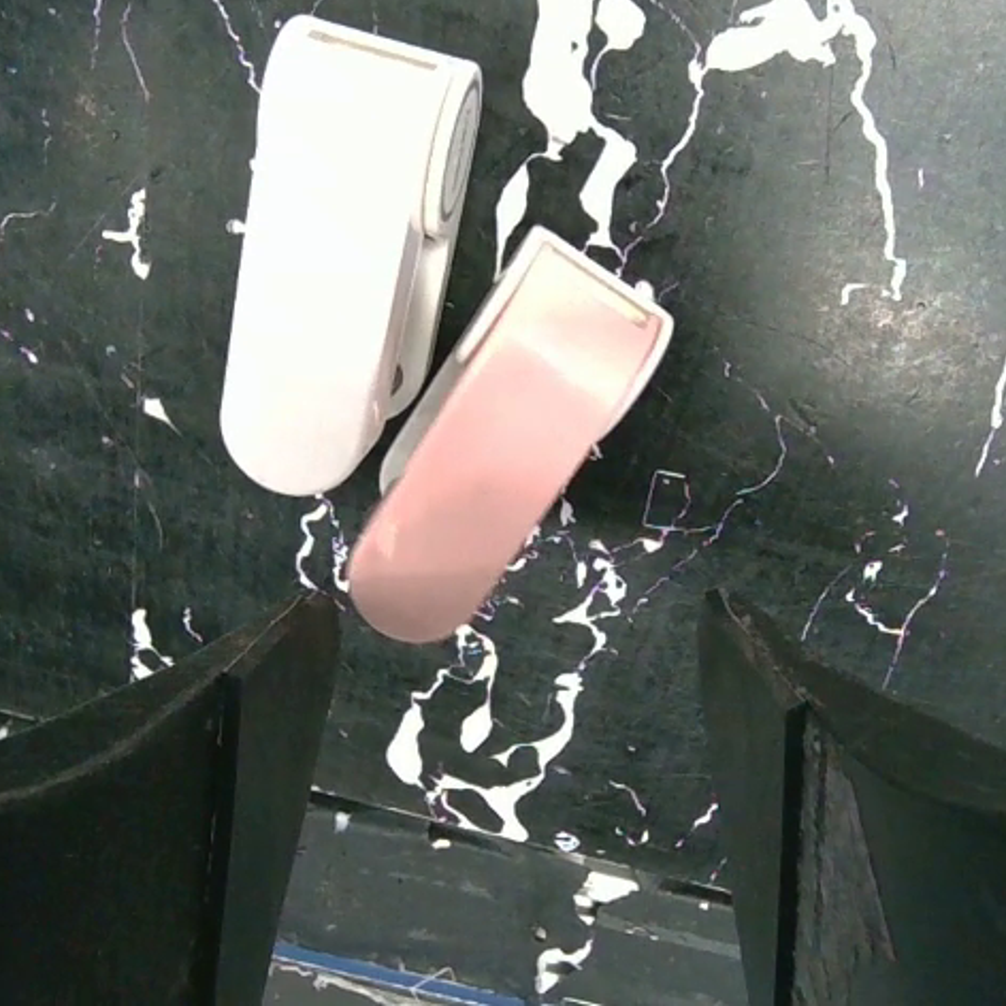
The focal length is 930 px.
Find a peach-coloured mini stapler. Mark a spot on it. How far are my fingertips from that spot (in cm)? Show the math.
Where the fingertips would meet: pixel (511, 613), depth ≈ 14.9 cm
Peach-coloured mini stapler: pixel (542, 378), depth ≈ 13.5 cm
Ahead = object depth − fingertip depth = 13.5 − 14.9 = -1.4 cm
Right of the fingertips ≈ 0.5 cm
Down from the fingertips ≈ -3.6 cm
Straight-line distance = √(ahead² + right² + down²) = √((-1.4)² + 0.5² + (-3.6)²) = 3.9 cm
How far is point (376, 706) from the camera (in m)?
0.217
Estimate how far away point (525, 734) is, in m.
0.217
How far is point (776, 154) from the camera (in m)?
0.148
